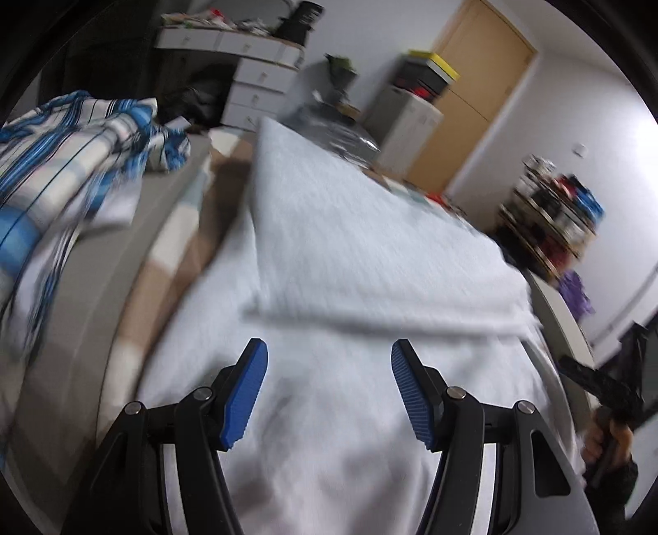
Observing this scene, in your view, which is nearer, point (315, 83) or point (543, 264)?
point (543, 264)

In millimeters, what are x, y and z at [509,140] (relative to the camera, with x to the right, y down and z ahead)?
(1643, -1305, 1624)

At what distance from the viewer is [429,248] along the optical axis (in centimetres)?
26.8

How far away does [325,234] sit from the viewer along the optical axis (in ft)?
0.647

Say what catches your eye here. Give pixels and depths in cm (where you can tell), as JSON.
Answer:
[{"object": "blue-and-white striped cloth", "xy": [69, 164]}, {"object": "bed", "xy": [172, 255], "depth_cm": 15.1}, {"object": "cluttered shelf", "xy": [551, 217]}, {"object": "wooden door", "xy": [477, 95], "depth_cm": 150.0}, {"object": "pale blue garment", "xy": [353, 246], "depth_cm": 20.6}]

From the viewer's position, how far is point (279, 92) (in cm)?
116.8

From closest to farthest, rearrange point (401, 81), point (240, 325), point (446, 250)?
point (240, 325)
point (446, 250)
point (401, 81)

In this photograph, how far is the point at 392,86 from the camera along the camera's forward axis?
1.405 meters

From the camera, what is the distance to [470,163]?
79.61 inches

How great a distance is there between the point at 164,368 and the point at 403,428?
16.4 cm

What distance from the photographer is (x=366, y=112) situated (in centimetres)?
166.7

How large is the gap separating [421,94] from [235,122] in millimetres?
1236

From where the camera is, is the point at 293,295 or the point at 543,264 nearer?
the point at 293,295

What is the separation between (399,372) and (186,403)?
8.8cm

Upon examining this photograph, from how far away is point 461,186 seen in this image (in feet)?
7.092

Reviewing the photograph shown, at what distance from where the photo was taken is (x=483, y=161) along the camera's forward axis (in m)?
1.921

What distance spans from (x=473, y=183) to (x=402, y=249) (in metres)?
2.388

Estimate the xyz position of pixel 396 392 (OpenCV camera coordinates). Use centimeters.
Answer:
(5.3, 8.8, 18.5)
